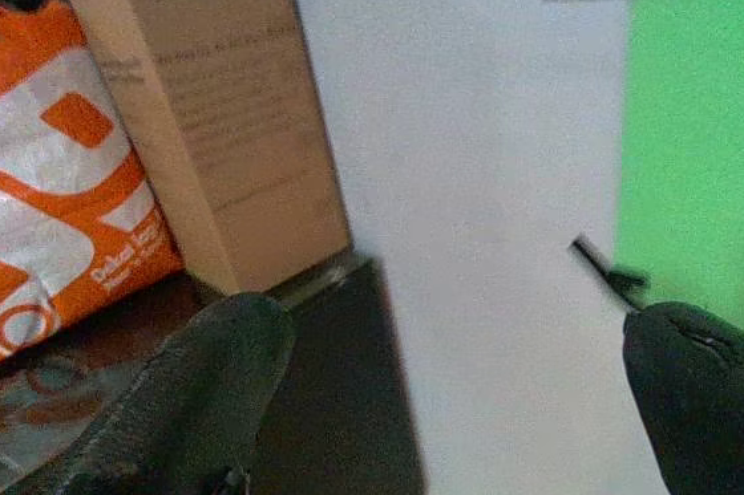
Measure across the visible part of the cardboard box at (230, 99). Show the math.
Actual size ≈ 21.5 cm
Endpoints: (133, 141), (310, 65)
Apparent size = √((310 − 133)² + (141 − 65)²) = 193 px
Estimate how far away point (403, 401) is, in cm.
78.4
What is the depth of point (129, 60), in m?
0.499
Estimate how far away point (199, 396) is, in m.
0.069
